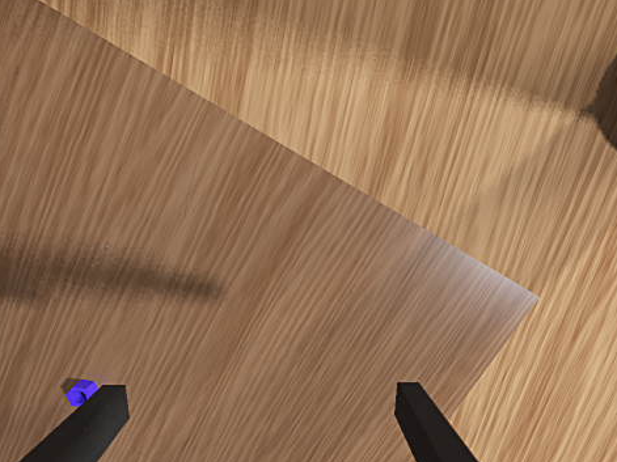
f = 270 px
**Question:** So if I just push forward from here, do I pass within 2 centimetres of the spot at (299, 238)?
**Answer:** Nope

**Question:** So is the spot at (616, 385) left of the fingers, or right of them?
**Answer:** right

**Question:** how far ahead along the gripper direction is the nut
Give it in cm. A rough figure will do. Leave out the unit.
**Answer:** 7

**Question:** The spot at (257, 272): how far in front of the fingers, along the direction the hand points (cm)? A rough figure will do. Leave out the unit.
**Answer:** 7

